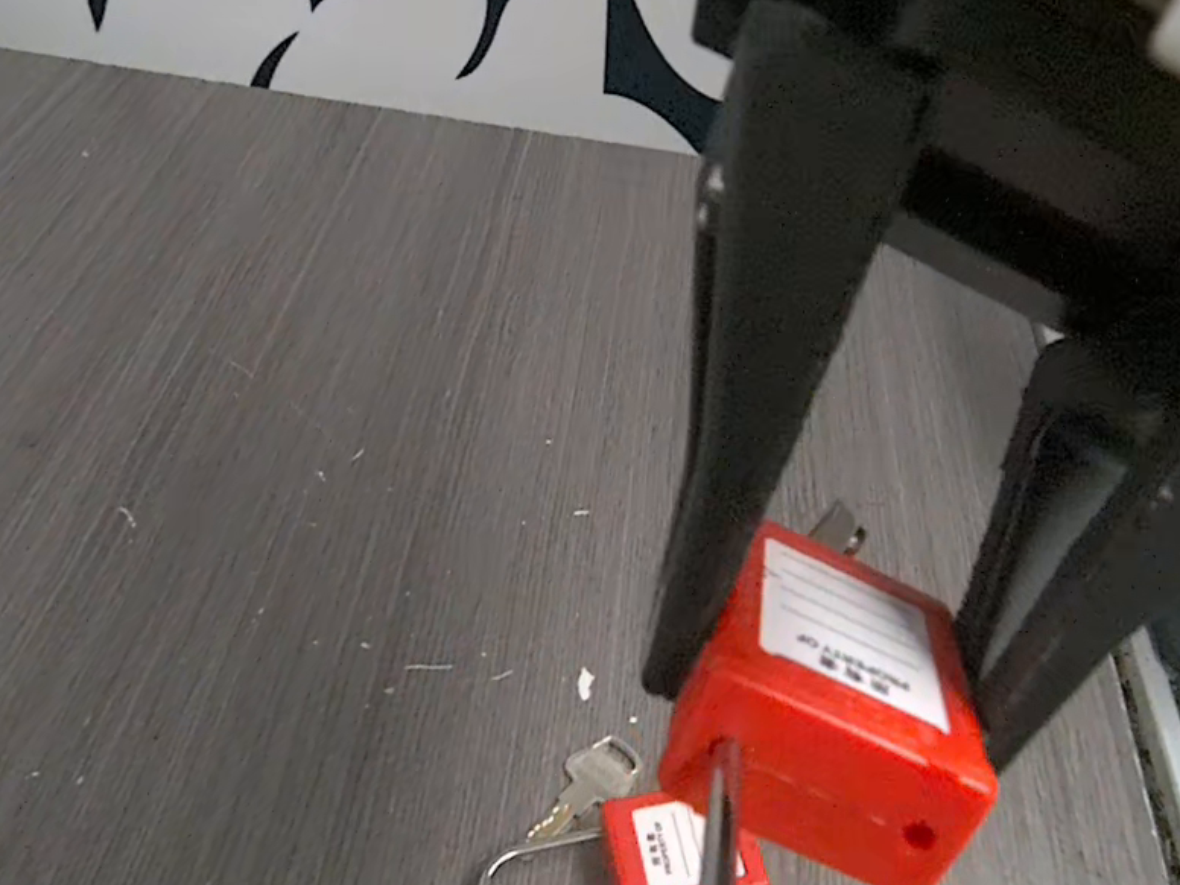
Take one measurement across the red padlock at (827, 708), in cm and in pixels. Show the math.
Real size ≈ 3.9 cm
Edge pixels: (704, 650), (997, 789)
Size in pixels = sqrt((997 - 704)^2 + (789 - 650)^2) = 324 px
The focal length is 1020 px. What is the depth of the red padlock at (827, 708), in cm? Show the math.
Depth = focal length * real size / size in pixels = 1020 * 3.9 / 324 = 12.3 cm
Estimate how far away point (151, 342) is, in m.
0.46
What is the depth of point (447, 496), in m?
0.43
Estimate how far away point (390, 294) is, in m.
0.51
